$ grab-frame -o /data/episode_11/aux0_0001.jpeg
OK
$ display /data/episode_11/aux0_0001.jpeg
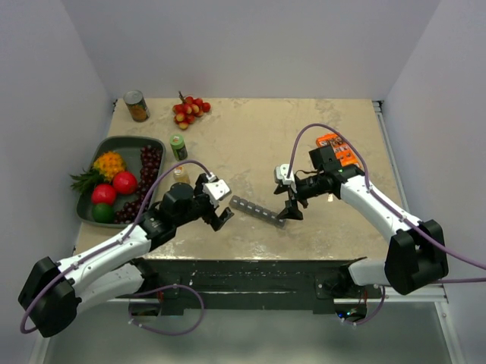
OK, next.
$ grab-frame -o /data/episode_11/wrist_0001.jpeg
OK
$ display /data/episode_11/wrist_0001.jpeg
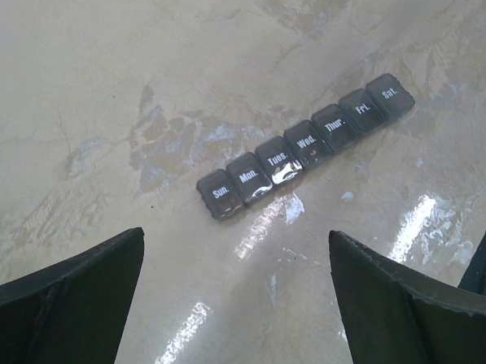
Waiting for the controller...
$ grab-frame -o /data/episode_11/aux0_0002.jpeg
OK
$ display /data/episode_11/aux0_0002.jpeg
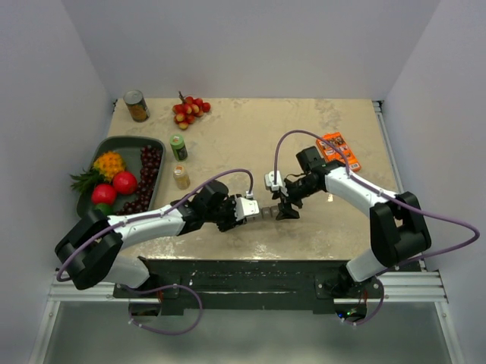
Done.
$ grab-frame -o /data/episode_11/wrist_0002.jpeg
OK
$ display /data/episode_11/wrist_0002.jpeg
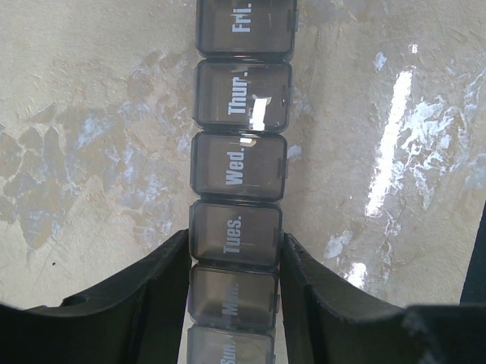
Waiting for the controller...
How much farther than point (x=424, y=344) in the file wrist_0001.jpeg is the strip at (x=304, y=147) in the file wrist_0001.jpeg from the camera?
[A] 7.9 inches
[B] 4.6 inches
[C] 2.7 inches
A
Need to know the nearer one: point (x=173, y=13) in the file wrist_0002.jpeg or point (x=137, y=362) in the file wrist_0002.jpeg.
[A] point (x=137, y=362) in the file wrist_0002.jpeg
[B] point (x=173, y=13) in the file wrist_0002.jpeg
A
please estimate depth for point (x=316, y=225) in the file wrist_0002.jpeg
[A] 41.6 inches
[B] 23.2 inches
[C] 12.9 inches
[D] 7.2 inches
D
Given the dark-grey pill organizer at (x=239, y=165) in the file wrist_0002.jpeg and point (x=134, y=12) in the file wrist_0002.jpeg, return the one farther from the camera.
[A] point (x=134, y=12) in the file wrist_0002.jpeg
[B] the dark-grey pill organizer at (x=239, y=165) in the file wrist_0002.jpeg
A
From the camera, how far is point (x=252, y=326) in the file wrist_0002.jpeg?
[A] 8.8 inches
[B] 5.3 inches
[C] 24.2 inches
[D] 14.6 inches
B
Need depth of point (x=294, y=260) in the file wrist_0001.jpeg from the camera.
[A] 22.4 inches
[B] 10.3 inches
B
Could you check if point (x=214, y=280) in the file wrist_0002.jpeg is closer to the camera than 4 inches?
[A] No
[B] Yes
A
